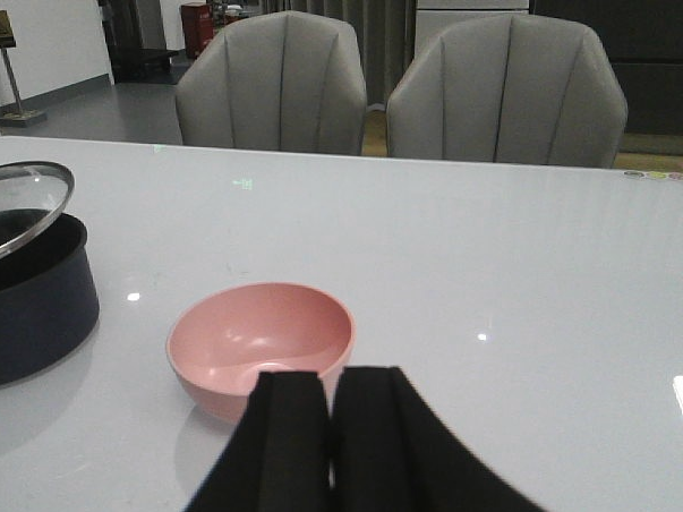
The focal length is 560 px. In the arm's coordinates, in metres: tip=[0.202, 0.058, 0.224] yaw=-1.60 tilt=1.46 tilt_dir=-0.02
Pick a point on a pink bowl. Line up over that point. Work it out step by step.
Pink bowl: pixel (246, 331)
Going straight down, the gripper lands at: (331, 412)
Gap right in the picture ≈ -0.075 m
Gap up in the picture ≈ 0.286 m
Picture right, in the arm's axes = (cos(yaw), sin(yaw)) = (cos(-1.60), sin(-1.60)) = (-0.029, -1.000)
Picture up, in the arm's axes = (-sin(yaw), cos(yaw)) = (1.000, -0.029)
Move = gap right × picture right + gap up × picture up = -0.075 × (-0.029, -1.000) + 0.286 × (1.000, -0.029) = (0.288, 0.067) m
Target = tip + move = (0.202, 0.058) + (0.288, 0.067) = (0.490, 0.125) m
Distance to move = √(0.288² + 0.067²) = 0.296 m
Lined up to begin with (within 0.02 m)? 0.296 ≥ 0.02, so no
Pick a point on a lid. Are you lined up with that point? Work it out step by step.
Lid: pixel (11, 225)
Going straight down, the gripper lands at: (331, 412)
Gap right in the picture ≈ -0.261 m
Gap up in the picture ≈ 0.331 m
Picture right, in the arm's axes = (cos(yaw), sin(yaw)) = (cos(-1.60), sin(-1.60)) = (-0.029, -1.000)
Picture up, in the arm's axes = (-sin(yaw), cos(yaw)) = (1.000, -0.029)
Move = gap right × picture right + gap up × picture up = -0.261 × (-0.029, -1.000) + 0.331 × (1.000, -0.029) = (0.339, 0.251) m
Target = tip + move = (0.202, 0.058) + (0.339, 0.251) = (0.541, 0.309) m
Distance to move = √(0.339² + 0.251²) = 0.422 m
Lined up (within 0.02 m)? 0.422 ≥ 0.02, so no
